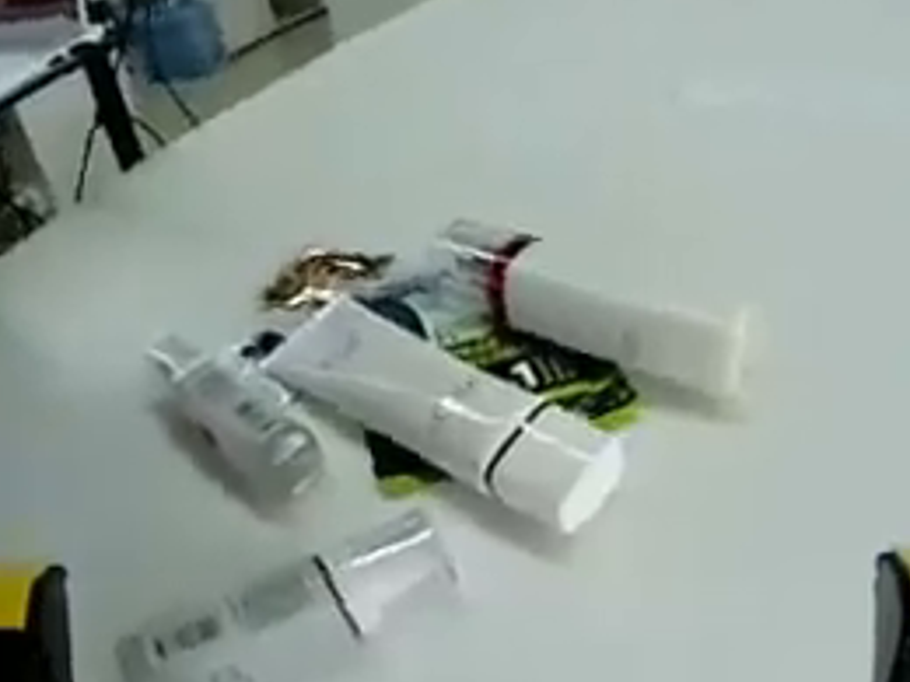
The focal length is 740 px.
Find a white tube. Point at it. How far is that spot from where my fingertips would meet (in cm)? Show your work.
Where the fingertips would meet: pixel (530, 539), depth ≈ 12.8 cm
White tube: pixel (495, 435), depth ≈ 27.2 cm
Forward = object depth − fingertip depth = 27.2 − 12.8 = 14.4 cm
Right of the fingertips ≈ -0.1 cm
Down from the fingertips ≈ 1.9 cm
Distance = √(forward² + right² + down²) = √(14.4² + (-0.1)² + 1.9²) = 14.5 cm
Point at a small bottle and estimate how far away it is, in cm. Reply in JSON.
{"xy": [222, 396], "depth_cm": 31.5}
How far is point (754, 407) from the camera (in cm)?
29.8
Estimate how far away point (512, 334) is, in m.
0.363
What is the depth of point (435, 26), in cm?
89.5
